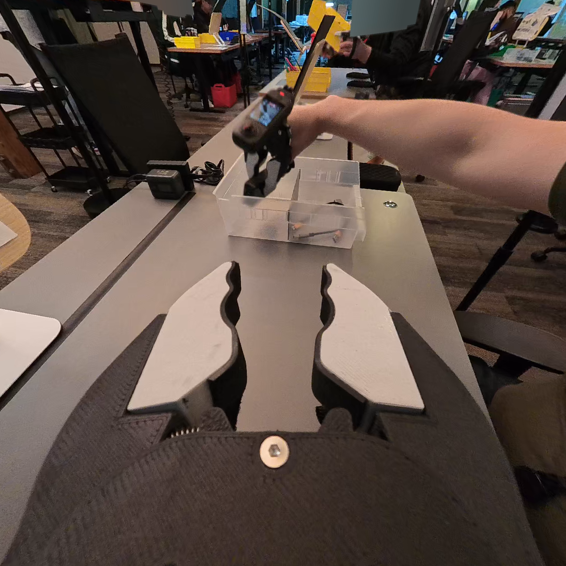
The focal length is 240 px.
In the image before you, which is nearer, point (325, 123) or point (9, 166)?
point (325, 123)

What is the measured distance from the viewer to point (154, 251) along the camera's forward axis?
0.492 m

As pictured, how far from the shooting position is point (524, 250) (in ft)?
5.353

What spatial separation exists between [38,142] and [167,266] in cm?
223.8

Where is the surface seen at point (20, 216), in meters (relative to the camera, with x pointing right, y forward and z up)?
(-0.325, 0.299, 0.083)

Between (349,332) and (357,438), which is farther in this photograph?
(349,332)

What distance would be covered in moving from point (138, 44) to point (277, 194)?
3.018 m

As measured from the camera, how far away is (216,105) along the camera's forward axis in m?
3.944

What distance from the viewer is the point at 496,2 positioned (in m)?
3.053

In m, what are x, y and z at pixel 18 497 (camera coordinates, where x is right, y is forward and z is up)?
(-0.259, 0.238, -0.208)

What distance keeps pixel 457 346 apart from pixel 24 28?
3.093 meters

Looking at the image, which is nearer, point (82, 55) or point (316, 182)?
point (316, 182)

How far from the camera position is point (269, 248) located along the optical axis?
506mm

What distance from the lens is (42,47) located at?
0.590 meters

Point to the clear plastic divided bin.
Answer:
[324, 211]

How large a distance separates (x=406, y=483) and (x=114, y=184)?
111.29 inches

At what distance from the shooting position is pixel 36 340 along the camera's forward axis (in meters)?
0.348

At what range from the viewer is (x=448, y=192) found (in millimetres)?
2164
